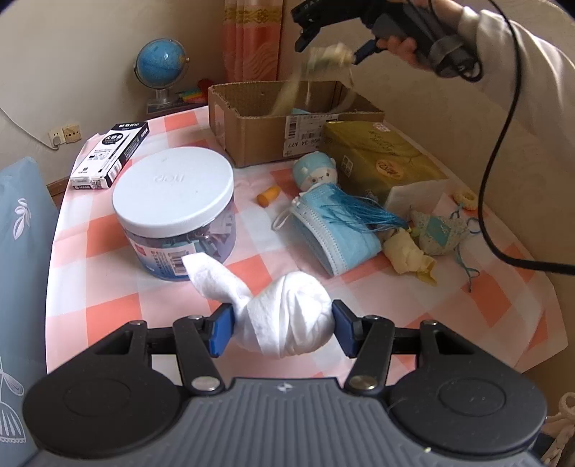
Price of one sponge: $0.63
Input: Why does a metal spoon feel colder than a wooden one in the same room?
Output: Metal carries heat away from your hand faster than wood does.
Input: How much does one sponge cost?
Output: One sponge costs $0.63.
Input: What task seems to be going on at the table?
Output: Picking up and sorting items
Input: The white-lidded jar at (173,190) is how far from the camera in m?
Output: 0.181 metres, roughly.
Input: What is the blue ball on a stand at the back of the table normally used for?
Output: A globe is normally used for seeing where countries and oceans are on Earth.
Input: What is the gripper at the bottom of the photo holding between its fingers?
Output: A crumpled white cloth or tissue
